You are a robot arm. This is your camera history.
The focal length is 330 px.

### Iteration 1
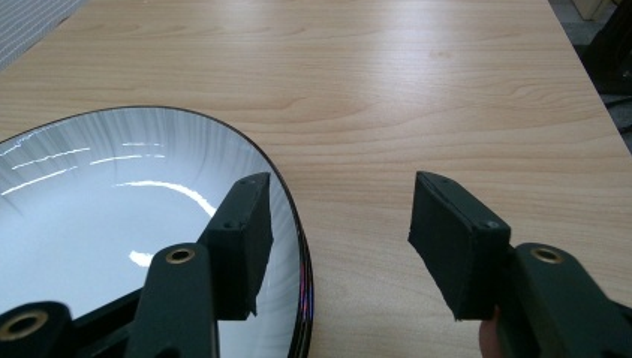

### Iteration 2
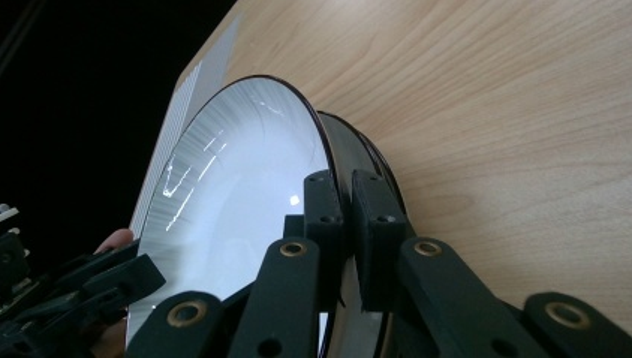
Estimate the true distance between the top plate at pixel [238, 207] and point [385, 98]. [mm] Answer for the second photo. 110 mm
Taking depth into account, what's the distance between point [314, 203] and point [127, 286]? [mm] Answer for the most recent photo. 165 mm
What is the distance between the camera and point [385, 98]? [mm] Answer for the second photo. 192 mm
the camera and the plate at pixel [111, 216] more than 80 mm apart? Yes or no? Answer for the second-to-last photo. yes
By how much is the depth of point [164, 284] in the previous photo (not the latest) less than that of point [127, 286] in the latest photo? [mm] 134 mm
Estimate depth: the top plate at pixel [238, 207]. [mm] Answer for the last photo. 201 mm
